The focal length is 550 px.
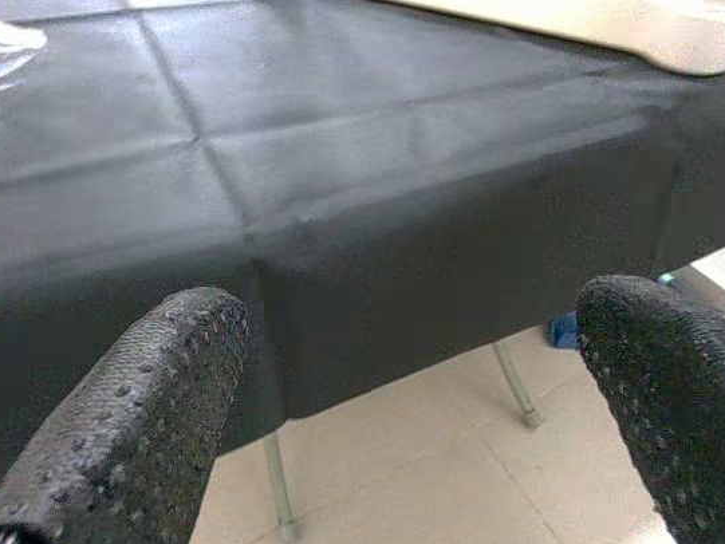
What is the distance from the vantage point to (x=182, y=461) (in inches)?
2.85

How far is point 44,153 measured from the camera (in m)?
0.252

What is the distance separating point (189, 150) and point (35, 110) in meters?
0.092

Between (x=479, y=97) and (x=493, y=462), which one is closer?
(x=479, y=97)

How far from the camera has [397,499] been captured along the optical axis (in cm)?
86.1

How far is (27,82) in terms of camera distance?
0.981 ft

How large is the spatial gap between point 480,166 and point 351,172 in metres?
0.062

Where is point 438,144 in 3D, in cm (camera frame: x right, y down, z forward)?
(3.8, -6.4, 26.7)

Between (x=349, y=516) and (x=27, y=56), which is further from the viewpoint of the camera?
(x=349, y=516)

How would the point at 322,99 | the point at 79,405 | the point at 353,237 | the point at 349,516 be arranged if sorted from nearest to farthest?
the point at 79,405 → the point at 353,237 → the point at 322,99 → the point at 349,516

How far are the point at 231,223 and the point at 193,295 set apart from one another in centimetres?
13.7

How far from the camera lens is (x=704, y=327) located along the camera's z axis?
76 mm

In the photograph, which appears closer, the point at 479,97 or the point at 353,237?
the point at 353,237

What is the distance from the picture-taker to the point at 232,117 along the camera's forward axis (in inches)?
11.00

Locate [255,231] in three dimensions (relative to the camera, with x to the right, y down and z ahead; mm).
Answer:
(-43, -17, 221)

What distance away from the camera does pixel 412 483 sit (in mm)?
879

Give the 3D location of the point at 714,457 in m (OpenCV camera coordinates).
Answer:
(0.044, 0.023, 0.067)

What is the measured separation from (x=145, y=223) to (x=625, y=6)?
33.3 centimetres

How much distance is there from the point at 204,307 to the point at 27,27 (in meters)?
0.369

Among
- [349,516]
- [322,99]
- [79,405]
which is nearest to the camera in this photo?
[79,405]

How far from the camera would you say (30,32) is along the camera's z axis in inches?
13.70

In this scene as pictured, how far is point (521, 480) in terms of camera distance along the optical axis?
2.905 ft

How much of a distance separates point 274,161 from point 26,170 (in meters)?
0.109
